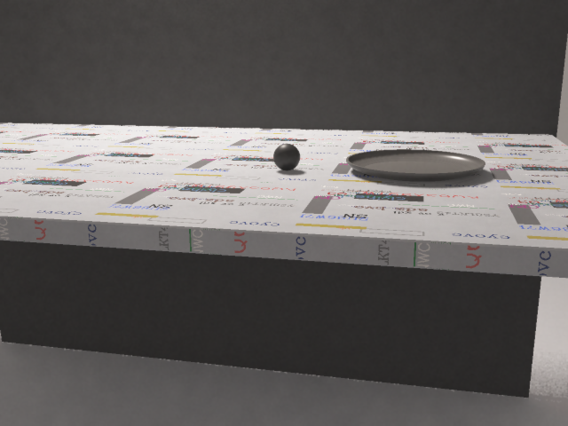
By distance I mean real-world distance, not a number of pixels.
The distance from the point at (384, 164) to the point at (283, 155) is 17.6 cm.
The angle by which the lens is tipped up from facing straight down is 75°.
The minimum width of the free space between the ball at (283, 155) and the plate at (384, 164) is 7.2 cm.
